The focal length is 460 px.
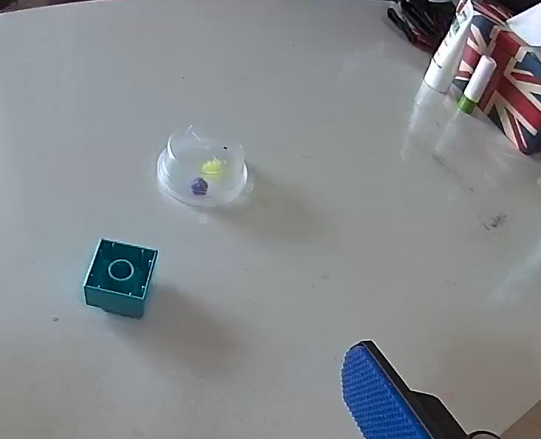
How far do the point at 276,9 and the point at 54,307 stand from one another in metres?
0.45

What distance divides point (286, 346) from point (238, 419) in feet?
0.16

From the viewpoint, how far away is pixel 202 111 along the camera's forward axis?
354 mm

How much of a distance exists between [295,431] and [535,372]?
190mm

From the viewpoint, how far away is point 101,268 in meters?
0.22

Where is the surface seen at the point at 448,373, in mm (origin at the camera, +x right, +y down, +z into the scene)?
(114, 92, 256)

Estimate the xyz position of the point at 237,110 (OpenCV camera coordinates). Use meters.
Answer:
(-0.025, -0.089, 0.365)

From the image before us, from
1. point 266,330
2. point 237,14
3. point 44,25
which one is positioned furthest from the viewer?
point 237,14

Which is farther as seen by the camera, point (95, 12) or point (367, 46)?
point (367, 46)

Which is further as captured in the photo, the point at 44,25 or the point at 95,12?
the point at 95,12

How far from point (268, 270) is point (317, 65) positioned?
0.26 m

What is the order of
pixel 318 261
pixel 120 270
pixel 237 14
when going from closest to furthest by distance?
1. pixel 120 270
2. pixel 318 261
3. pixel 237 14

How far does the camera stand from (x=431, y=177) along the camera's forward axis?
374 mm

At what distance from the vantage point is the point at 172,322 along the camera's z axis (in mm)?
233

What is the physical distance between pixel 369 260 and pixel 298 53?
0.26m

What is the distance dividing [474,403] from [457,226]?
143 millimetres

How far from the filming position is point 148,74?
372 mm

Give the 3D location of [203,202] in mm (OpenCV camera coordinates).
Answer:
(-43, -11, 290)

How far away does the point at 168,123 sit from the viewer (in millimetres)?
334

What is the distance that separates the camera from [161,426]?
196 millimetres

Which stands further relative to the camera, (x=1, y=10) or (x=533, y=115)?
(x=1, y=10)

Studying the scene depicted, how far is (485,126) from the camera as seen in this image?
18.45 inches

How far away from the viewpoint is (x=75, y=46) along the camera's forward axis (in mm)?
381
